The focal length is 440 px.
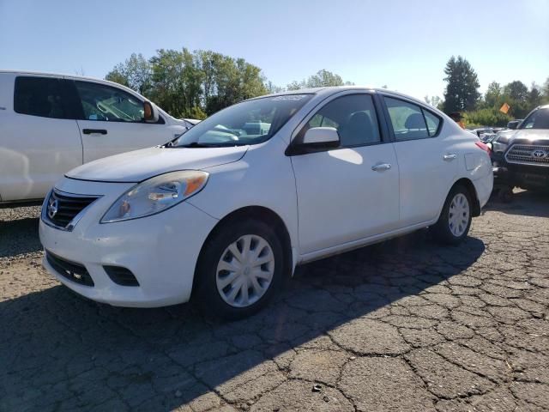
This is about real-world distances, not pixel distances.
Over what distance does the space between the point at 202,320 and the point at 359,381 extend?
1226 millimetres

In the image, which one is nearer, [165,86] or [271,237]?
[271,237]

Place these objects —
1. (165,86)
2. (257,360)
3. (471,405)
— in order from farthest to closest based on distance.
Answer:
(165,86)
(257,360)
(471,405)

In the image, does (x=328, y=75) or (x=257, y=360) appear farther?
(x=328, y=75)

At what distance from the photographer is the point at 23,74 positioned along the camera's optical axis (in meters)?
5.32

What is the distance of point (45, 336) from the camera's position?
295 centimetres

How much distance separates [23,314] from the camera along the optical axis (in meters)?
3.29

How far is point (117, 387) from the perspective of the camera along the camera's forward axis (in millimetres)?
2352

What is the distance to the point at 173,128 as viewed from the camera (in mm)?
6414

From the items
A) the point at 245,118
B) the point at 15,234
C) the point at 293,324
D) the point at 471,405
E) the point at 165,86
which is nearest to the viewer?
the point at 471,405

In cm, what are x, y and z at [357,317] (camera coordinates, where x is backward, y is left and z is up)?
(-312, -58, -78)

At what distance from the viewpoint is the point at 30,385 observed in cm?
239

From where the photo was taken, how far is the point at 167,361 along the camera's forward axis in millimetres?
2602

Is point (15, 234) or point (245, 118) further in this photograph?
point (15, 234)

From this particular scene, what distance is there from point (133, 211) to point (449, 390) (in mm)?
2009

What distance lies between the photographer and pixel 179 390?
231cm

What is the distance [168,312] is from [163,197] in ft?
3.29

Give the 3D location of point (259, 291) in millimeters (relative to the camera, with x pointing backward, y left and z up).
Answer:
(-3127, 106, -601)

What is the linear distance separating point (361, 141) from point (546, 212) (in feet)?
14.9

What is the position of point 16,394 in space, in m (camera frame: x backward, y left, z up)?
(-2.33, 1.35, -0.99)

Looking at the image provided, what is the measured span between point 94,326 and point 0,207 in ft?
10.3

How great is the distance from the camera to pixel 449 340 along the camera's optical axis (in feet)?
9.07

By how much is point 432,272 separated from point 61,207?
3.10 m
